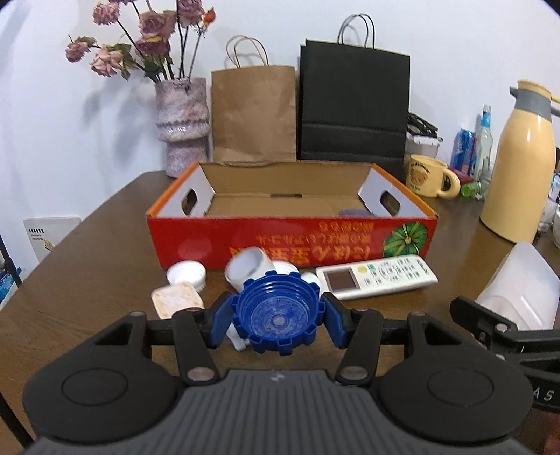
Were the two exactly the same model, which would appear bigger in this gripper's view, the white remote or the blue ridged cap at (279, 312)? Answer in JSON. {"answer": "the blue ridged cap"}
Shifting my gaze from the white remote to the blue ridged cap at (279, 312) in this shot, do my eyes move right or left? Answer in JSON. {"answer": "left"}
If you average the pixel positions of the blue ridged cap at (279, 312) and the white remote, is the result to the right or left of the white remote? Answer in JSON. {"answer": "left"}
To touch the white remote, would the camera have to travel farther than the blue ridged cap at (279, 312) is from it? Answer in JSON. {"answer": "yes"}
